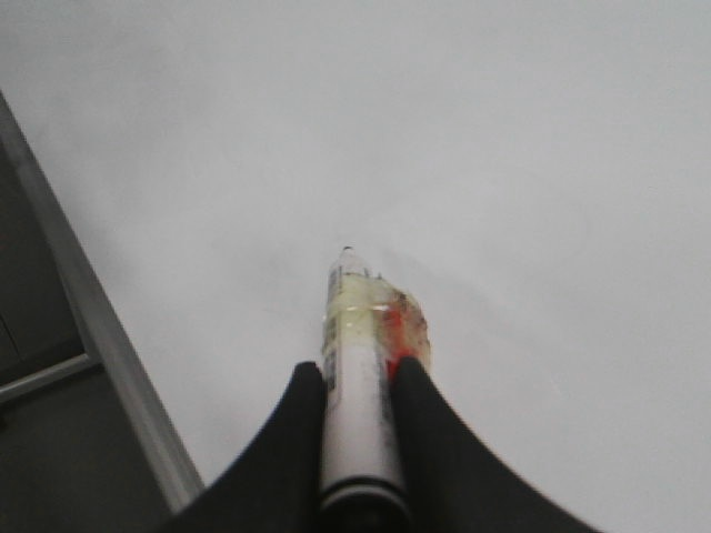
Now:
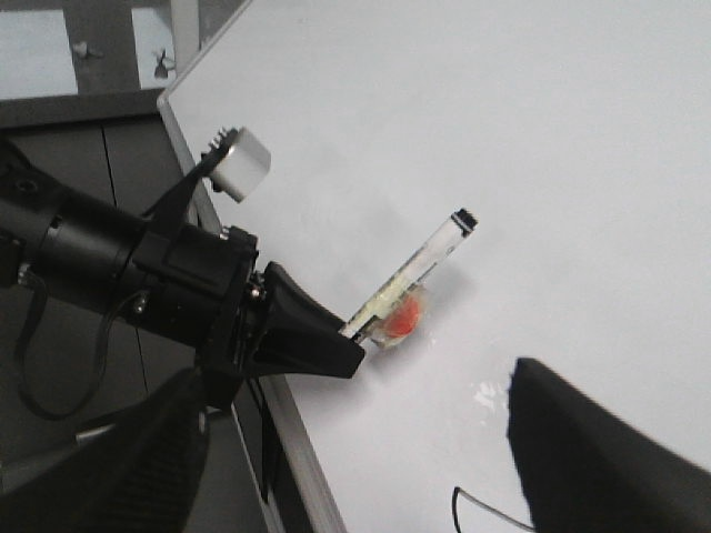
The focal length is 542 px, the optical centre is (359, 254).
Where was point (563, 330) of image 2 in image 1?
[397, 147]
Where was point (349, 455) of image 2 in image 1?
[176, 344]
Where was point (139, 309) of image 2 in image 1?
moved
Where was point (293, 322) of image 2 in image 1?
moved
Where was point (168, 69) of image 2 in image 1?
out of view
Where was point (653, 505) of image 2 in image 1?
on the gripper
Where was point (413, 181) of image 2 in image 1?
[224, 19]
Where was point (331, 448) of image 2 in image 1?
[156, 340]
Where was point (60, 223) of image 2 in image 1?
moved
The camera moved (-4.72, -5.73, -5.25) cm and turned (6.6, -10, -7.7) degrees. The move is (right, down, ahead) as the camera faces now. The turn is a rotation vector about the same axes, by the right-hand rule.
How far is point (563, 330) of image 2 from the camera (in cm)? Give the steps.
Same point in image 1: (397, 147)
Lens distortion: small
Without the rotation = (397, 147) rotated by (-6.6, 10, 7.7) degrees = (503, 221)
Parallax in y = 221 - 330 = -109 px
Pixels from centre = 221 - 254 = -33 px
Depth = (focal length × move down - pixels from centre × move ahead) / parallax = (542 × (-5.73) - (-33) × (-5.25)) / (-109) = (-3105.66 - 173.25) / (-109) = -3278.91 / (-109) = 30.1 cm
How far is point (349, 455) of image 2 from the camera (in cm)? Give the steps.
Same point in image 1: (176, 344)
Lens distortion: small
Without the rotation = (176, 344) rotated by (-6.6, 10, 7.7) degrees = (259, 385)
Parallax in x = 259 - 349 = -90 px
Pixels from centre = 259 - 359 = -100 px
Depth = (focal length × move right - pixels from centre × move ahead) / parallax = (542 × (-4.72) - (-100) × (-5.25)) / (-90) = (-2558.24 - 525) / (-90) = -3083.24 / (-90) = 34.3 cm
